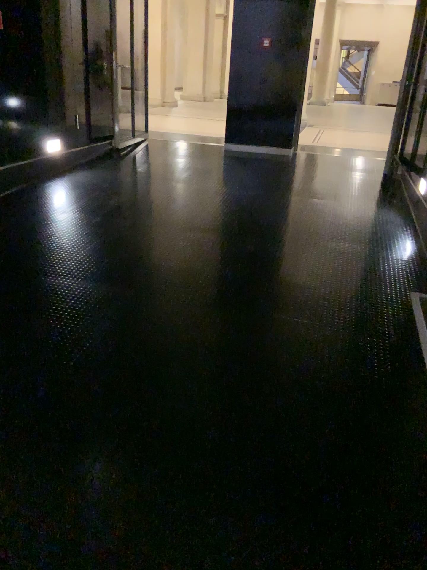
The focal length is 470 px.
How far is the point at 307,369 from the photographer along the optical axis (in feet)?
7.94

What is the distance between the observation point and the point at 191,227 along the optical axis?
4.17 meters

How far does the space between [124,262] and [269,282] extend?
3.49 ft

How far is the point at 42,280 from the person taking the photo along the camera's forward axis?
3.15 metres

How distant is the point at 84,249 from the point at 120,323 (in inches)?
45.9

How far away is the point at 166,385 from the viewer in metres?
2.26

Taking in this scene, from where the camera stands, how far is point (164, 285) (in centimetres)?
317

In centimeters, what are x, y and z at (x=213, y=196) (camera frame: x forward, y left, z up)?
(499, -1, 87)

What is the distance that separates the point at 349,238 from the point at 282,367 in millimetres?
1960

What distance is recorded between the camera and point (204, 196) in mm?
4996

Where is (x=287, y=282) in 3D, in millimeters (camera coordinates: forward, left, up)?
(3281, -515, -28)

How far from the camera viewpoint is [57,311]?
282 centimetres

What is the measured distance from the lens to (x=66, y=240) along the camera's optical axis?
12.6 ft

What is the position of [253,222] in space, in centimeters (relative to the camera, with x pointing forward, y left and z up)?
(428, -37, 51)

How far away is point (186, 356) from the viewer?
2.48 metres
